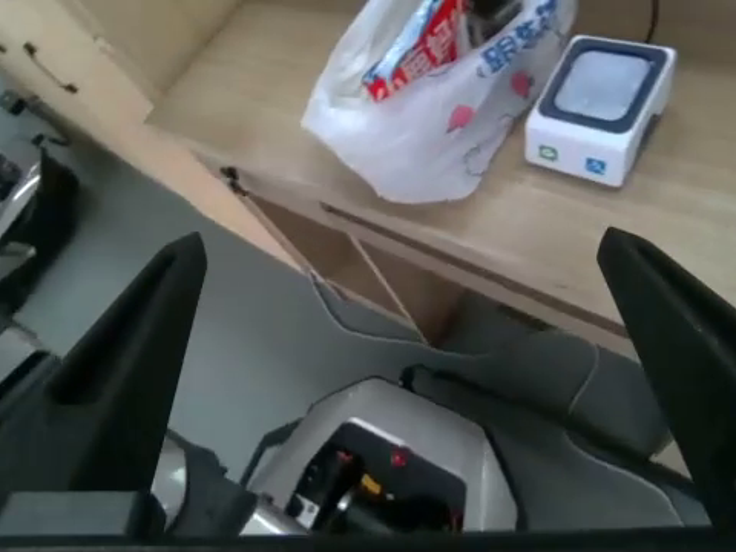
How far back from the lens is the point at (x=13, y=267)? 174.5 centimeters.
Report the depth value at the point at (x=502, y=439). 105.1 centimeters.
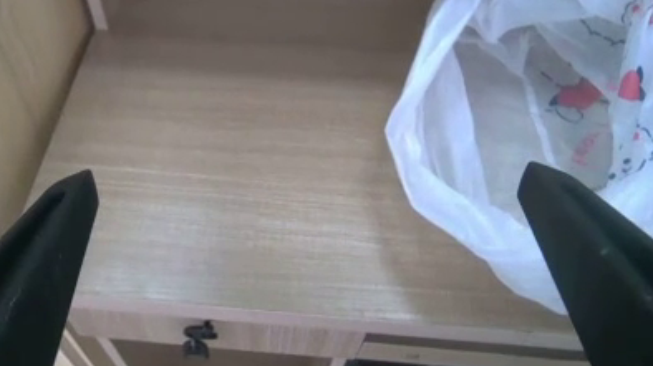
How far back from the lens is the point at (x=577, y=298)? 11.4 centimeters.
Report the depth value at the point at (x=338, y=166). 53.3 centimeters.
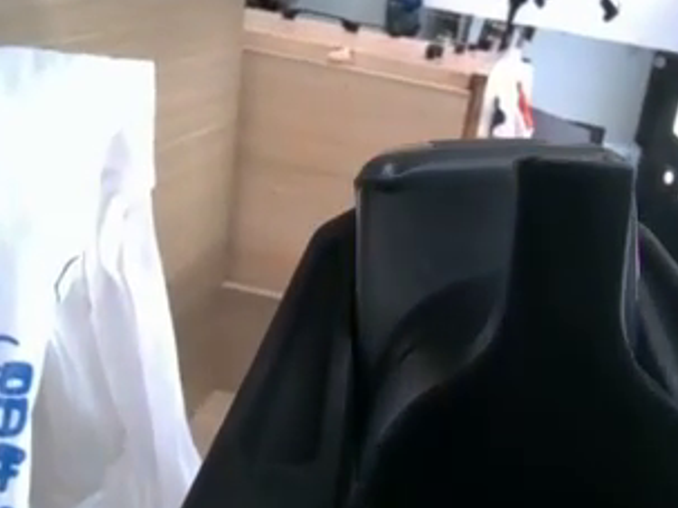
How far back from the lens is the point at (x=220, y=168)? 79.3 centimeters.
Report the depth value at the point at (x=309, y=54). 80.2 centimeters.
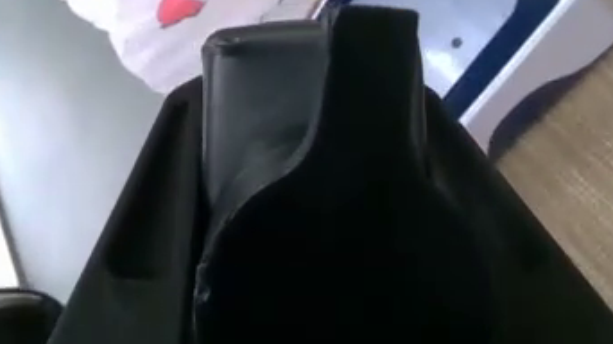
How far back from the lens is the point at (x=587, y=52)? 23.2 centimeters.
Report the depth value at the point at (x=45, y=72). 191.3 centimeters.
